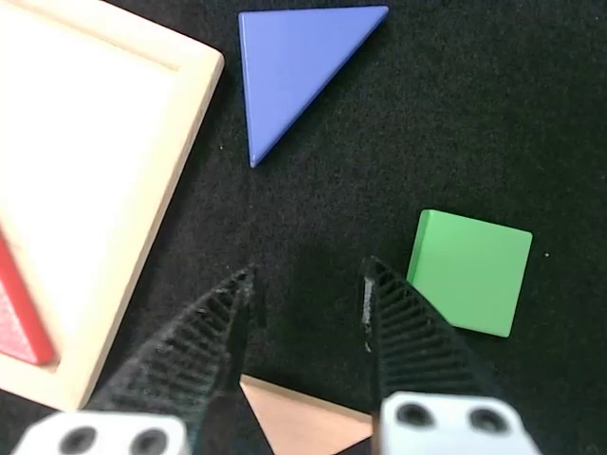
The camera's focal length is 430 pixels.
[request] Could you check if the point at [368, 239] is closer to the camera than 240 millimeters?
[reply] Yes
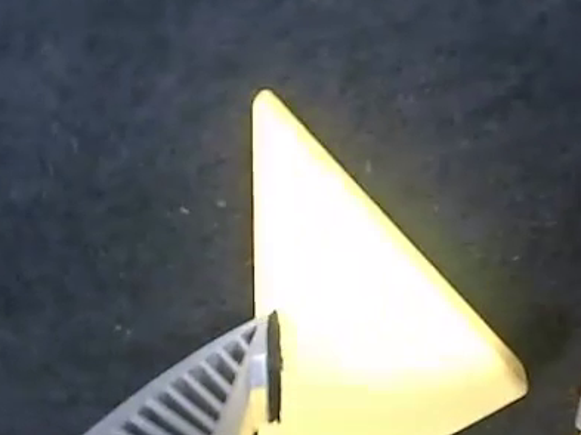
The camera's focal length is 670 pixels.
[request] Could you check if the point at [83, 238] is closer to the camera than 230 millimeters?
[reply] Yes
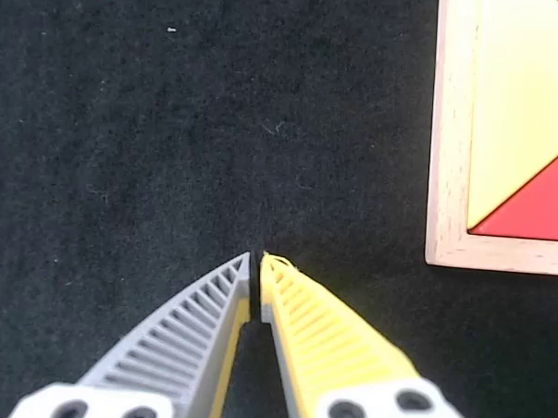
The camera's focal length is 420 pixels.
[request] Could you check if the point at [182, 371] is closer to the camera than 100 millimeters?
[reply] Yes
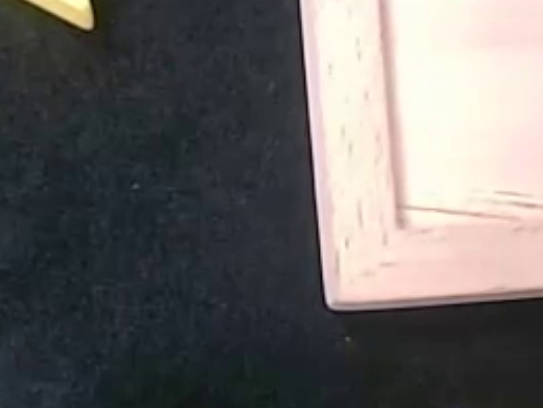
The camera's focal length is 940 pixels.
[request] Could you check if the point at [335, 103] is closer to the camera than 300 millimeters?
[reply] Yes
